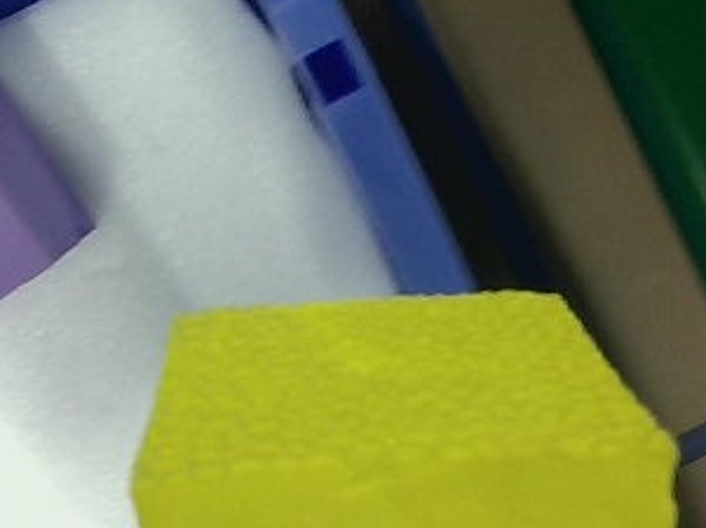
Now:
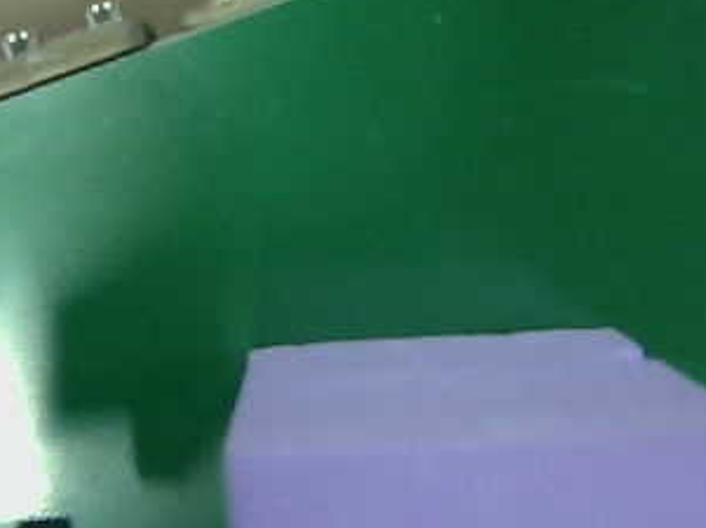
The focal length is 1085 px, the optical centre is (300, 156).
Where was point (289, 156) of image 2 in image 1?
out of view
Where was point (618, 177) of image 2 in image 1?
out of view
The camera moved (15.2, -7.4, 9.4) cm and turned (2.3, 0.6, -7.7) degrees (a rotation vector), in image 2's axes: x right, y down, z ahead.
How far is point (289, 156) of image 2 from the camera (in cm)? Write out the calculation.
In image 1: out of view, so can't triangulate
Depth ~ 17.1 cm
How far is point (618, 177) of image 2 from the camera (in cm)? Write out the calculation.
In image 1: out of view, so can't triangulate
Depth ~ 17.1 cm
